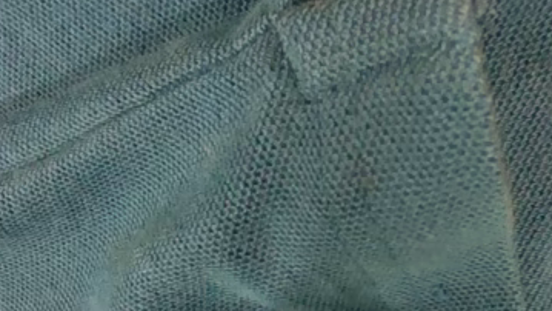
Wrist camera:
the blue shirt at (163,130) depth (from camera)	3 in
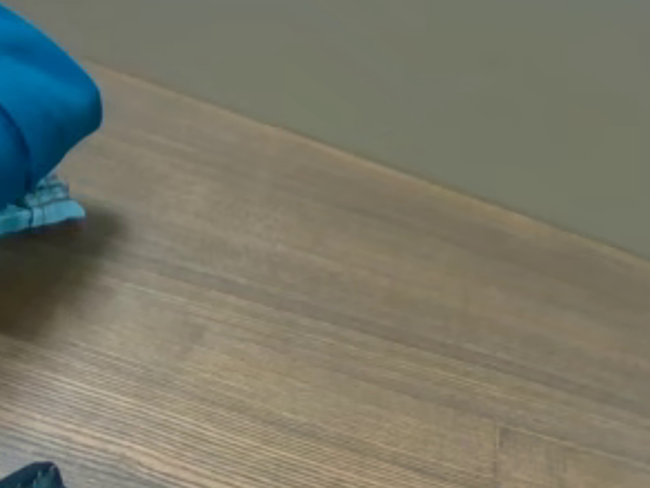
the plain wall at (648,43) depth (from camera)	20 in
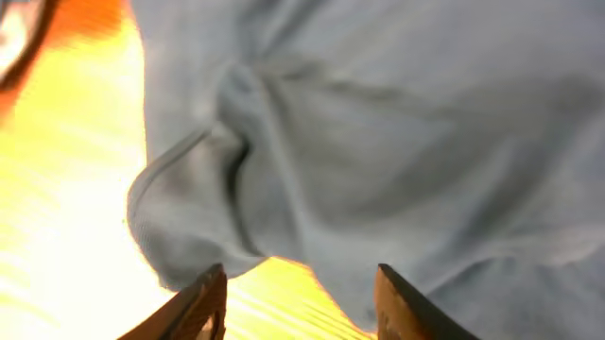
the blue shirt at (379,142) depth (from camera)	8 in
